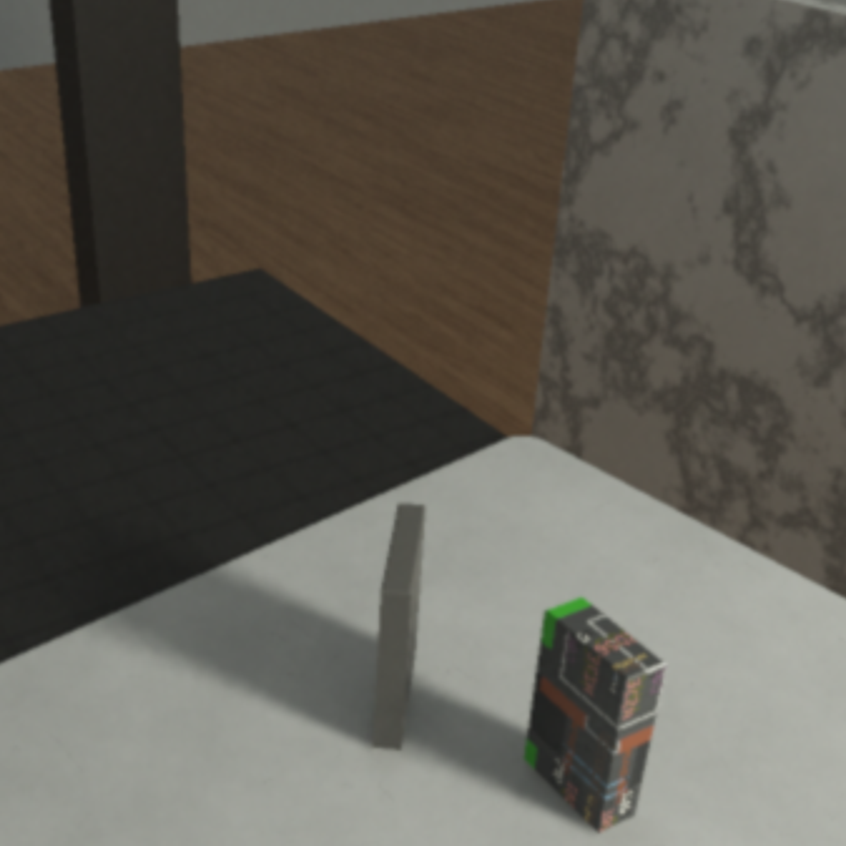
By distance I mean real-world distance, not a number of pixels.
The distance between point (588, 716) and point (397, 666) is 7.9 centimeters.
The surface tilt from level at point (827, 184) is 90°.
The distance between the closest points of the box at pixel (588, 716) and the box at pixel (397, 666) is 5.2 centimeters.
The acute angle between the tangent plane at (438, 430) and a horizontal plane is 0°.
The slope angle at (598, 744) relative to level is 90°.
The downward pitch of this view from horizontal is 29°.
